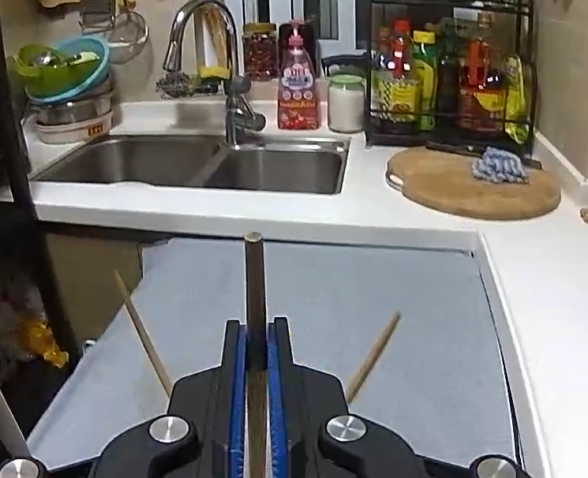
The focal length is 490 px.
the point at x=327, y=411 camera range ... 9.0 cm
distant one of the point at x=76, y=141, the point at x=116, y=285 ... the point at x=76, y=141
the point at x=351, y=82 camera range ... 114.6 cm
larger camera distance the point at x=264, y=85 or the point at x=180, y=252 ... the point at x=264, y=85
